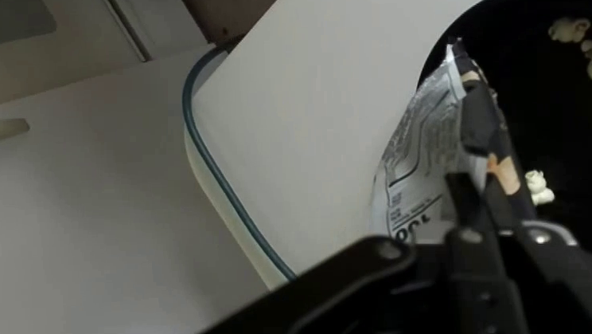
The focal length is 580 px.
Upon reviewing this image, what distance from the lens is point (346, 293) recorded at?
4.18 inches

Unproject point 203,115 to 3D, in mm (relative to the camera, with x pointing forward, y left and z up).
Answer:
(599, 92, 52)

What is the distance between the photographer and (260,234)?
1.940 ft

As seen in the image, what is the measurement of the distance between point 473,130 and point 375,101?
306 mm

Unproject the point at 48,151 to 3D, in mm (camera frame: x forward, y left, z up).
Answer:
(1131, 451, 29)

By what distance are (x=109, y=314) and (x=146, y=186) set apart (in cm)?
25.7

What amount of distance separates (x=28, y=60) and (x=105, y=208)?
40.3 centimetres

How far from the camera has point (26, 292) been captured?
102.2 cm

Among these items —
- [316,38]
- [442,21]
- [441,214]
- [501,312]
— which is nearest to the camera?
[501,312]

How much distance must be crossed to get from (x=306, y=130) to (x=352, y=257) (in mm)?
402

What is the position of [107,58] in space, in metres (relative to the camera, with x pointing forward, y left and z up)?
(1.429, 0.439, 0.256)

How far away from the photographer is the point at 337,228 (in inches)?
21.24

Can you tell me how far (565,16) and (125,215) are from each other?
38.32 inches

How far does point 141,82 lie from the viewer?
1314mm

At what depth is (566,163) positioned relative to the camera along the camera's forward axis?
37.6cm

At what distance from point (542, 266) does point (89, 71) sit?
1396 mm

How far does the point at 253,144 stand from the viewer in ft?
1.865

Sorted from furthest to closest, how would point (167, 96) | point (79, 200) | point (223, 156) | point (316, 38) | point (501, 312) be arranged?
point (167, 96) → point (79, 200) → point (223, 156) → point (316, 38) → point (501, 312)

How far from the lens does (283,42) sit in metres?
0.496

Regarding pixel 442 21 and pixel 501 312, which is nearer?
pixel 501 312

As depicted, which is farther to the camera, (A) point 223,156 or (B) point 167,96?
(B) point 167,96

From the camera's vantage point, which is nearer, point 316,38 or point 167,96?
point 316,38

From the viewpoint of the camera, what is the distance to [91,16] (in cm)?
144.5
